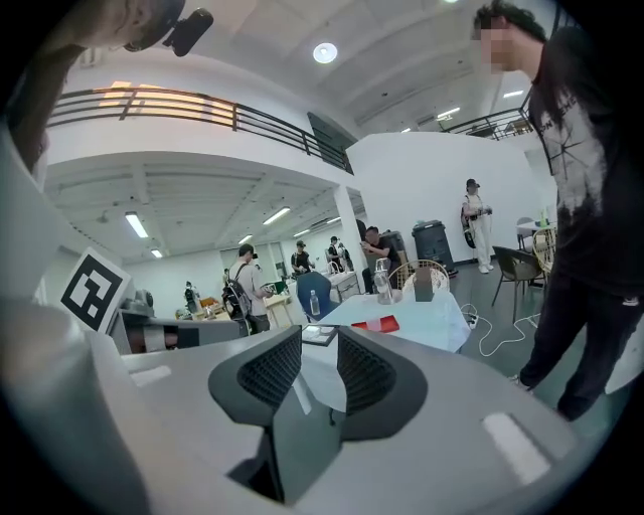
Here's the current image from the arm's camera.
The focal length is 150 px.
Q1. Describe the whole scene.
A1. A wide fisheye view shows a large white indoor space with a railed upper level and several people standing or sitting around. In front are the dark jaws of a gripper, with a light-coloured table holding a clear bottle and a red item just beyond. Chairs, a dark bin and a white cable on the floor can be seen further to the right.

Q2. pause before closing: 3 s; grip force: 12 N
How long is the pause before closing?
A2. The pause before closing is 3 s.

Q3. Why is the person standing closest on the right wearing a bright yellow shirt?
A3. The person closest on the right is actually wearing a black shirt with a pale design on it, not a yellow one.

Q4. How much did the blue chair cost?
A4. Can't tell from the photo.

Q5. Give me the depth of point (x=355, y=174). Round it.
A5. Around 12 ft.

